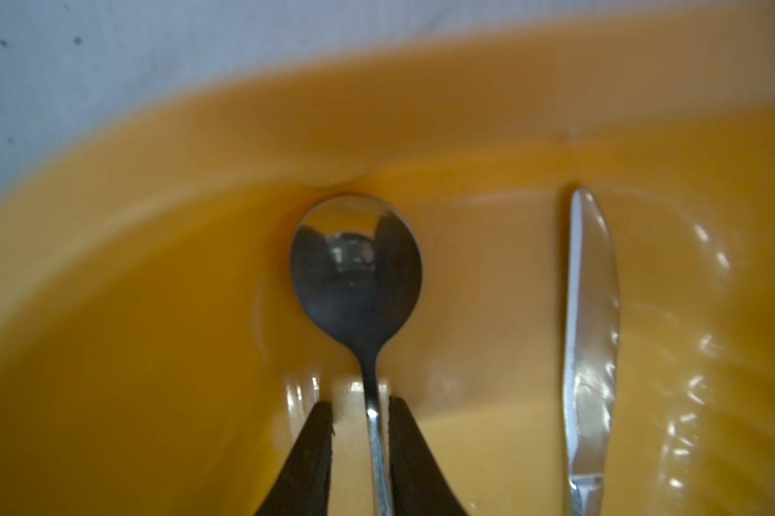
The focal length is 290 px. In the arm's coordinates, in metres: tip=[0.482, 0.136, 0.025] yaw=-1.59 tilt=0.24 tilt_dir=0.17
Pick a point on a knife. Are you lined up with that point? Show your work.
Knife: pixel (593, 339)
Where the gripper would land: (353, 415)
Gap right in the image ≈ 0.073 m
Gap up in the image ≈ 0.026 m
Image right, in the arm's axes = (cos(yaw), sin(yaw)) = (cos(-1.59), sin(-1.59)) = (-0.019, -1.000)
Image up, in the arm's axes = (-sin(yaw), cos(yaw)) = (1.000, -0.019)
Move = gap right * image right + gap up * image up = 0.073 * (-0.019, -1.000) + 0.026 * (1.000, -0.019) = (0.025, -0.073) m
Goal = tip + move = (0.482, 0.136) + (0.025, -0.073) = (0.507, 0.063) m
Distance to move = sqrt(0.025^2 + (-0.073)^2) = 0.077 m
Lined up (within 0.02 m)? 0.077 >= 0.02, so no
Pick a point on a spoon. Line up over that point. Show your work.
Spoon: pixel (355, 268)
Where the gripper would land: (353, 415)
Gap right in the image ≈ 0.001 m
Gap up in the image ≈ 0.048 m
Image right, in the arm's axes = (cos(yaw), sin(yaw)) = (cos(-1.59), sin(-1.59)) = (-0.019, -1.000)
Image up, in the arm's axes = (-sin(yaw), cos(yaw)) = (1.000, -0.019)
Move = gap right * image right + gap up * image up = 0.001 * (-0.019, -1.000) + 0.048 * (1.000, -0.019) = (0.048, -0.002) m
Goal = tip + move = (0.482, 0.136) + (0.048, -0.002) = (0.530, 0.134) m
Distance to move = sqrt(0.048^2 + (-0.002)^2) = 0.048 m
Lined up before moving (within 0.02 m)? 0.048 >= 0.02, so no
